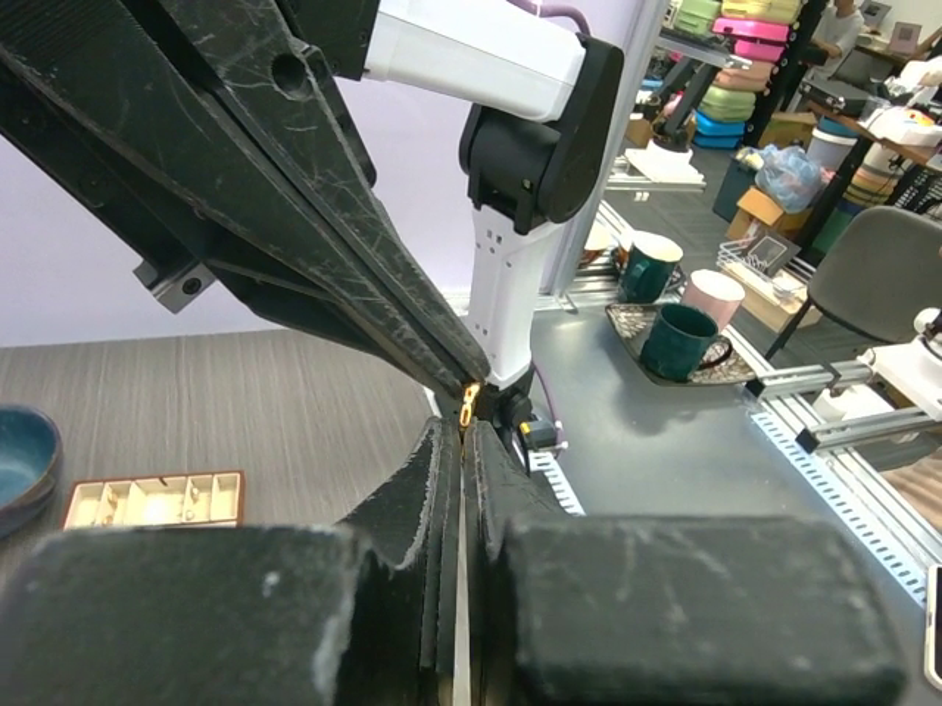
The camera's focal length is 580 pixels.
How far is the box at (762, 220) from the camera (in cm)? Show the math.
Real size ≈ 32.7 cm
Edge pixels: (737, 211), (793, 233)
Apparent size = sqrt((793 - 737)^2 + (233 - 211)^2) = 60 px
Depth = focal length * real size / apparent size = 580 * 32.7 / 60 = 316.1 cm
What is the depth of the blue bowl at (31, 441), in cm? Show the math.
Real size ≈ 10.6 cm
Edge pixels: (30, 409), (30, 518)
Apparent size = 518 - 409 = 109 px
Depth = focal length * real size / apparent size = 580 * 10.6 / 109 = 56.4 cm
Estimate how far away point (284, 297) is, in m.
0.17
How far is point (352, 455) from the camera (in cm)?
66.8
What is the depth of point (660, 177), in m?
1.42
